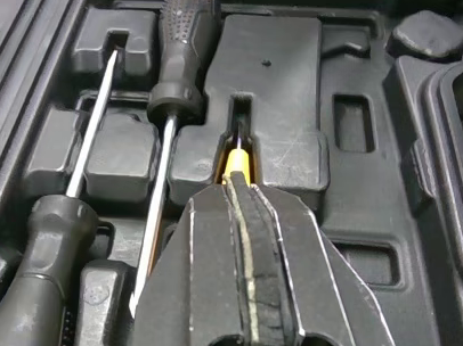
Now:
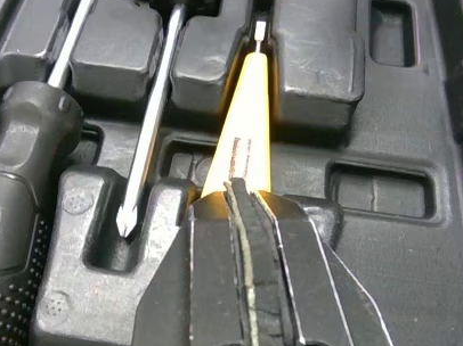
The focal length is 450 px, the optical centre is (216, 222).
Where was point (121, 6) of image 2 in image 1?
[124, 122]
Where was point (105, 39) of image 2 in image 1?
[112, 152]
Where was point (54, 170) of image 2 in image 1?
[75, 267]
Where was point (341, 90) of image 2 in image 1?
[310, 182]
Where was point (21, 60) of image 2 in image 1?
[44, 175]
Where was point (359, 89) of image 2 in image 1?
[325, 179]
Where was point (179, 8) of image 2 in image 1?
[172, 119]
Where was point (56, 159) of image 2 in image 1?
[77, 258]
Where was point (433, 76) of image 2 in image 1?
[390, 160]
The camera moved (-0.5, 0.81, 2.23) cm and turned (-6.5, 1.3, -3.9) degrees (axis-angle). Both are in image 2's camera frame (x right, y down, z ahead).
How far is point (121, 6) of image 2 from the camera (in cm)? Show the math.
In image 1: (124, 122)
Lens distortion: small
With the camera's turn undone = (124, 122) rotated by (6.5, -1.3, 3.9) degrees = (119, 59)
Disparity in y = 59 - 6 = 53 px
Pixels from centre = 59 - 222 = -163 px
Depth = (focal length * move down - pixels from centre * move ahead) / disparity = (450 * 0.81 - (-163) * 2.23) / 53 = (364.5 - (-363.49)) / 53 = 727.99 / 53 = 13.7 cm
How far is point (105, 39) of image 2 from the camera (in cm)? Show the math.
In image 1: (112, 152)
Lens distortion: small
With the camera's turn undone = (112, 152) rotated by (6.5, -1.3, 3.9) degrees = (105, 90)
Disparity in y = 90 - 39 = 51 px
Pixels from centre = 90 - 222 = -132 px
Depth = (focal length * move down - pixels from centre * move ahead) / disparity = (450 * 0.81 - (-132) * 2.23) / 51 = (364.5 - (-294.36)) / 51 = 658.86 / 51 = 12.9 cm
